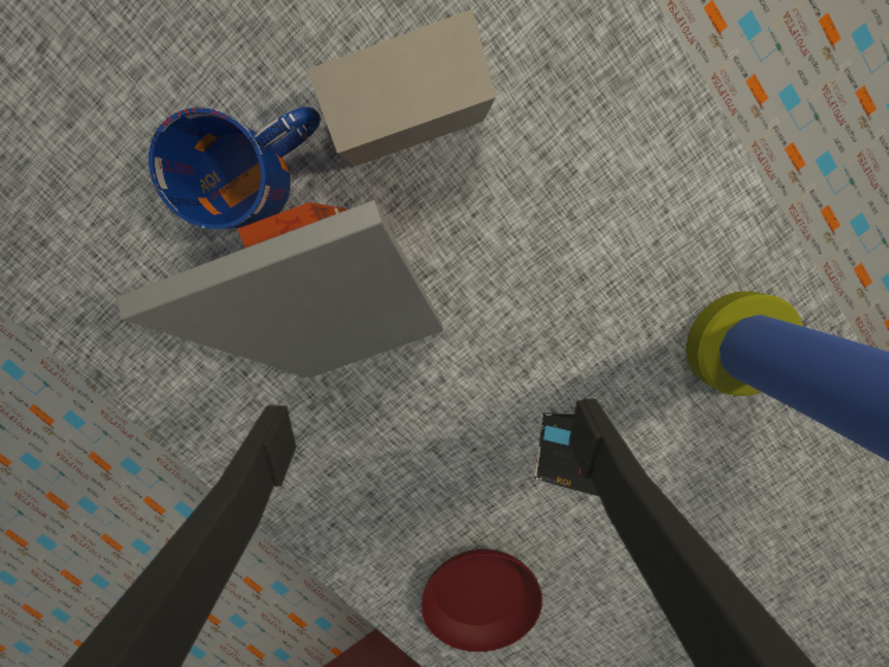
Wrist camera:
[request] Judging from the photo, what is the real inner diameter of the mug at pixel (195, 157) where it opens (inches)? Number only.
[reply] 2.6
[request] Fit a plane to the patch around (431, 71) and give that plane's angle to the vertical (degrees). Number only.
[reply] 90
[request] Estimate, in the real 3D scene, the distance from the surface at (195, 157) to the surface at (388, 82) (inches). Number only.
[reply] 6.2
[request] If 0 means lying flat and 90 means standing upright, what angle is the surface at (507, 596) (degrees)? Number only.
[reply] 0
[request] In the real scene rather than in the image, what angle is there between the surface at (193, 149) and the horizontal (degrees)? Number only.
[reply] 86
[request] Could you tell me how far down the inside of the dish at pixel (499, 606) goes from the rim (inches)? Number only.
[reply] 0.7
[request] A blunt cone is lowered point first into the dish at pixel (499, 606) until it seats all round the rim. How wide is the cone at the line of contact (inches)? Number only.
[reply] 4.6
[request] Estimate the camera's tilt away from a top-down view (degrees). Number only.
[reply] 15
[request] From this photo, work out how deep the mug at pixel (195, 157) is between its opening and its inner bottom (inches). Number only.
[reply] 2.0
